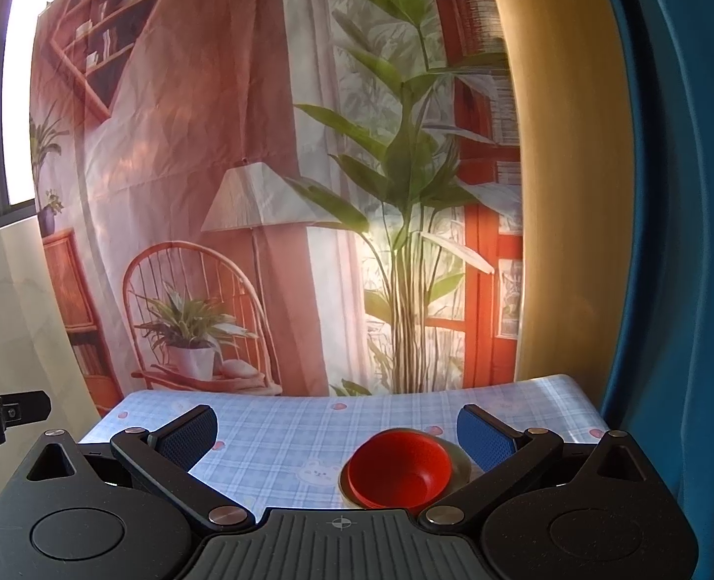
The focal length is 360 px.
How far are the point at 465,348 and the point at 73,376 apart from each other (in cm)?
127.8

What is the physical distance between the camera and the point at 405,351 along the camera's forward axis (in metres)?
0.72

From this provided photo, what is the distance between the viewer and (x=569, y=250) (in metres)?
0.66

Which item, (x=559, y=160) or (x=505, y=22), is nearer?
(x=505, y=22)

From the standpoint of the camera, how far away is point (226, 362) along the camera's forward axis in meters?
0.80

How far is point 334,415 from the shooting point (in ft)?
2.03

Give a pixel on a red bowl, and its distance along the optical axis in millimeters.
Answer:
(399, 472), 422 millimeters

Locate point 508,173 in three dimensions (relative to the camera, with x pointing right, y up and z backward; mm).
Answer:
(259, 202, -578)

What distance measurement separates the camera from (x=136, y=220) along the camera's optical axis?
2.408 feet

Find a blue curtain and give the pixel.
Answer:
(676, 272)

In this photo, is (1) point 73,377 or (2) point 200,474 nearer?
(2) point 200,474

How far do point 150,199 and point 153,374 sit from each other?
1.551 ft

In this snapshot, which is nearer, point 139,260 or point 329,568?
point 329,568

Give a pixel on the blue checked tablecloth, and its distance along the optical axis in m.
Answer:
(276,435), 0.571 m

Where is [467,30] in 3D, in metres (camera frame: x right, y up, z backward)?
(0.195, 0.453, -0.509)

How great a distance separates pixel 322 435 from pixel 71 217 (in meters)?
0.85

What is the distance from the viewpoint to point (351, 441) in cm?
54.7

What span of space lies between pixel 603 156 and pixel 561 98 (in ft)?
0.44

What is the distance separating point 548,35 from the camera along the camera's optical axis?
1.706ft

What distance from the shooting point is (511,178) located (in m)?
0.58
